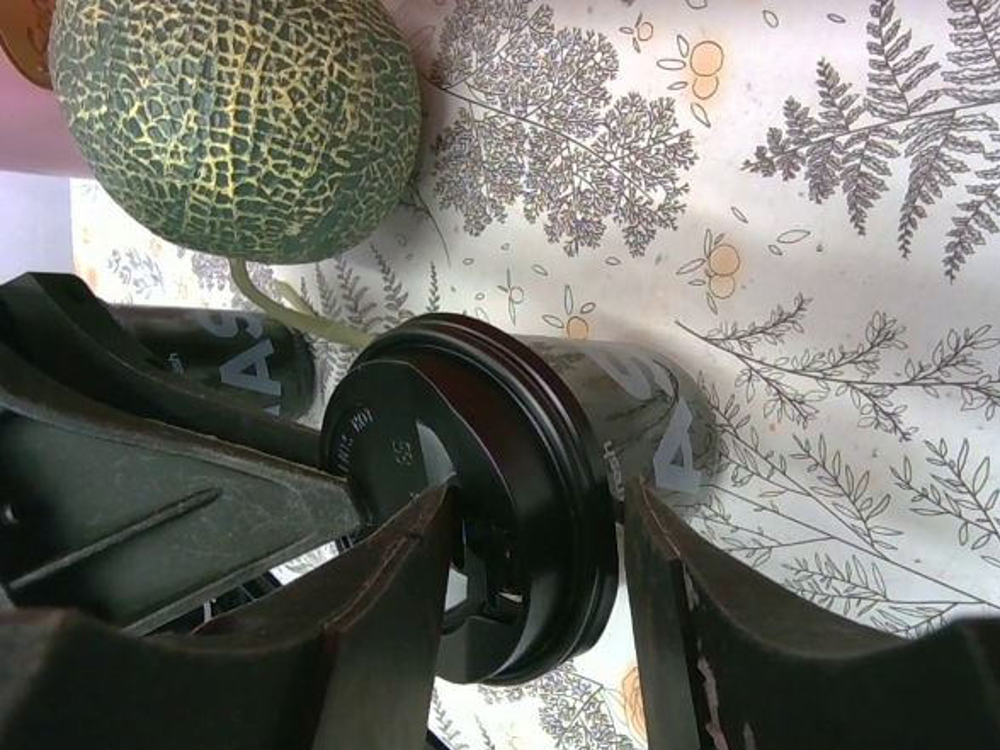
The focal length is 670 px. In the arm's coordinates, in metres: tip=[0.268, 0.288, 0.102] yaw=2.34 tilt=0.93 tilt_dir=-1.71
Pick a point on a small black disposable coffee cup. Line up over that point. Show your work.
Small black disposable coffee cup: at (538, 426)
Going straight down, the gripper lands at: (538, 501)
Error right in the picture ≈ 0.007 m
Error up in the picture ≈ 0.020 m
Picture right, in the arm's axes = (cos(yaw), sin(yaw)) = (cos(2.34), sin(2.34)) = (-0.696, 0.718)
Picture up, in the arm's axes = (-sin(yaw), cos(yaw)) = (-0.718, -0.696)
Move = error right × picture right + error up × picture up = 0.007 × (-0.696, 0.718) + 0.020 × (-0.718, -0.696) = (-0.019, -0.009) m
Goal = tip + move = (0.268, 0.288) + (-0.019, -0.009) = (0.249, 0.279) m
Distance to move = √((-0.019)² + (-0.009)²) = 0.021 m
Lined up before the move (within 0.02 m)? 0.021 ≥ 0.02, so no
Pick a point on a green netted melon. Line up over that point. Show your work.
Green netted melon: at (247, 126)
Going straight down, the gripper lands at: (538, 501)
Error right in the picture ≈ -0.110 m
Error up in the picture ≈ 0.095 m
Picture right, in the arm's axes = (cos(yaw), sin(yaw)) = (cos(2.34), sin(2.34)) = (-0.696, 0.718)
Picture up, in the arm's axes = (-sin(yaw), cos(yaw)) = (-0.718, -0.696)
Move = error right × picture right + error up × picture up = -0.110 × (-0.696, 0.718) + 0.095 × (-0.718, -0.696) = (0.008, -0.145) m
Goal = tip + move = (0.268, 0.288) + (0.008, -0.145) = (0.276, 0.143) m
Distance to move = √(0.008² + (-0.145)²) = 0.145 m
Lined up before the move (within 0.02 m)? 0.145 ≥ 0.02, so no
